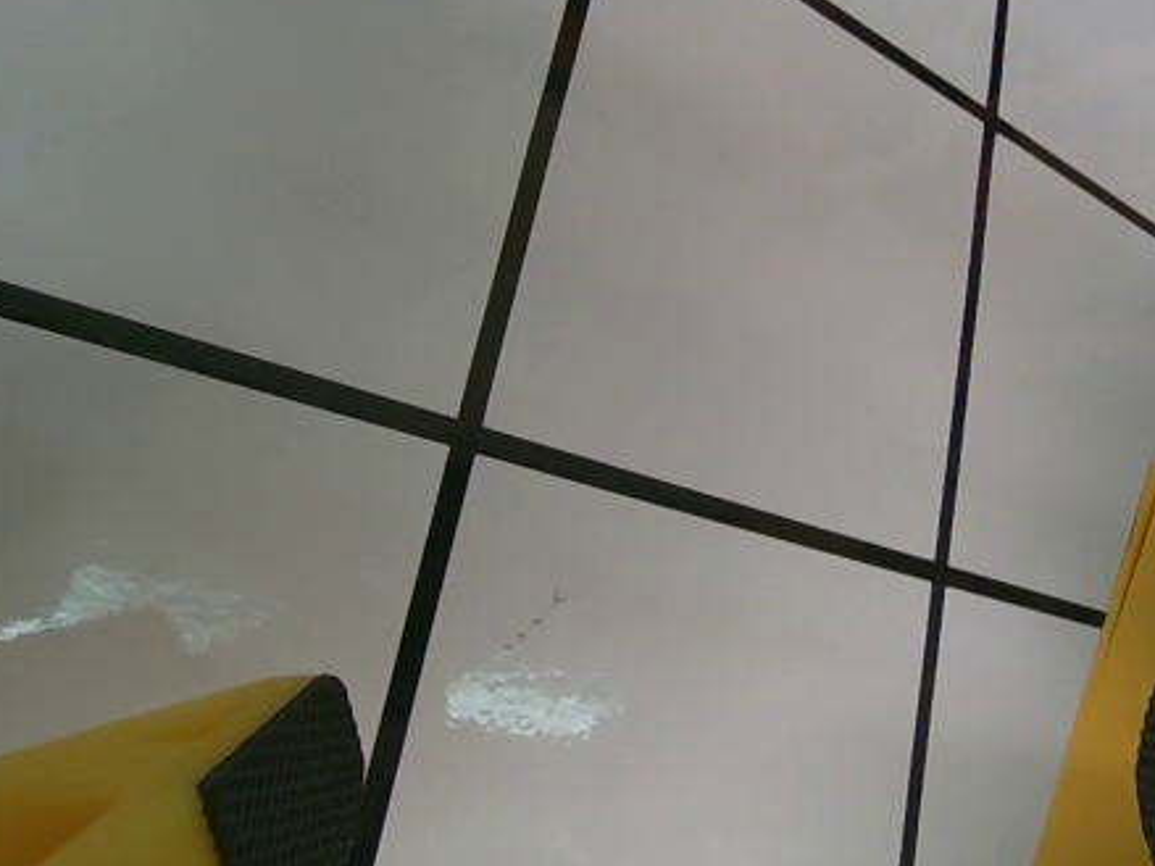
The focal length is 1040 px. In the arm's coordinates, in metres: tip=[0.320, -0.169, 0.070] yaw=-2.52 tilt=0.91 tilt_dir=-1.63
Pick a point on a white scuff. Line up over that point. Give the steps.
White scuff: pixel (519, 704)
Spot straight below the gripper: (460, 671)
Offset right in the picture ≈ 0.009 m
Offset up in the picture ≈ -0.005 m
Picture right, in the arm's axes = (cos(yaw), sin(yaw)) = (cos(-2.52), sin(-2.52)) = (-0.813, -0.582)
Picture up, in the arm's axes = (-sin(yaw), cos(yaw)) = (0.582, -0.813)
Move = offset right × picture right + offset up × picture up = 0.009 × (-0.813, -0.582) + (-0.005) × (0.582, -0.813) = (-0.010, -0.001) m
New position = tip + move = (0.320, -0.169) + (-0.010, -0.001) = (0.310, -0.170) m
Length of the move = √((-0.010)² + (-0.001)²) = 0.010 m
Lined up before moving (within 0.02 m)? 0.010 < 0.02, so yes
